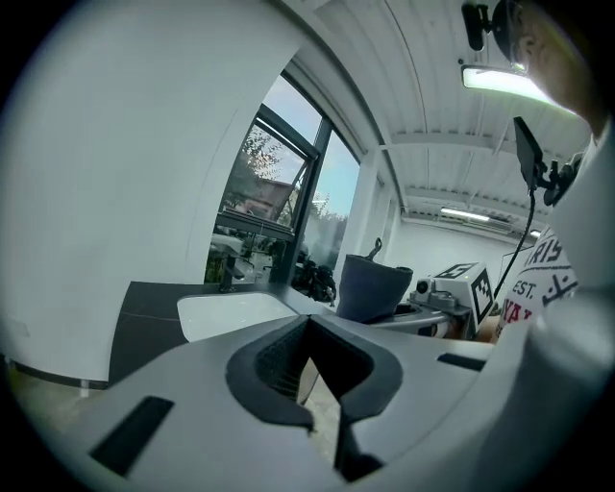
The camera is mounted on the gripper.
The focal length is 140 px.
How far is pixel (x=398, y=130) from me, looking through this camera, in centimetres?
The depth is 154.9cm.
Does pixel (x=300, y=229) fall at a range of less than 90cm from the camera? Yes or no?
No.
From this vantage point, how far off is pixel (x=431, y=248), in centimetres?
It's 313.0cm away.
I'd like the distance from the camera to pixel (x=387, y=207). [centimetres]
Estimated at 254.2cm.
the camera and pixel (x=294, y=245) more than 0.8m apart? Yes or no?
Yes.
